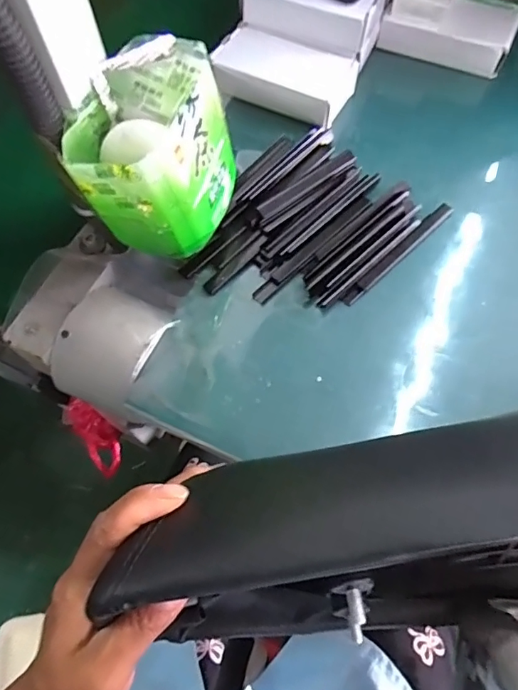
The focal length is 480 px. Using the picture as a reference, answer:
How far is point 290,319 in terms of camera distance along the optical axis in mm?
366

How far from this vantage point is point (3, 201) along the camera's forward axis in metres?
1.53

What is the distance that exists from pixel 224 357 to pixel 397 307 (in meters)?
0.14

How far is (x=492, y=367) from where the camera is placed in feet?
1.17

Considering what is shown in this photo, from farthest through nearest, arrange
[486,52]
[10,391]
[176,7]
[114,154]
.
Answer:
[10,391], [176,7], [486,52], [114,154]

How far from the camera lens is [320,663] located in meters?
0.41

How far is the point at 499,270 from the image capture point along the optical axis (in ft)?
1.29

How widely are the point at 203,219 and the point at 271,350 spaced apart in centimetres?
10.4

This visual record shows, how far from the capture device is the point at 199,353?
36.0 cm

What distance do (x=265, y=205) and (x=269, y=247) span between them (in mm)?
42

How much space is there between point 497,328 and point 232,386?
210 millimetres

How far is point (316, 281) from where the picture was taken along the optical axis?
0.36 metres

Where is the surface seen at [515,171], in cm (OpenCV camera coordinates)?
(23.3, -15.8, 43.6)

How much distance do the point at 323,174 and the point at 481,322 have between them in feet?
0.60

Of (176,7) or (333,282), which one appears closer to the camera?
(333,282)

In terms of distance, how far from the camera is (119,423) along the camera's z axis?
56.3 centimetres

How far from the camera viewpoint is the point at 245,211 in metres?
0.40

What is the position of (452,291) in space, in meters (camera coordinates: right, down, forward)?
(0.154, -0.043, 0.381)

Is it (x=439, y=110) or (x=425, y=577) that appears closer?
(x=425, y=577)

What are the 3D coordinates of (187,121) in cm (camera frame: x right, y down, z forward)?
(-4.2, -13.3, 28.5)

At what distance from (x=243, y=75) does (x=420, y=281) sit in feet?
0.85

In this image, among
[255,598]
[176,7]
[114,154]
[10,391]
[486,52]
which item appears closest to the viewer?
[255,598]
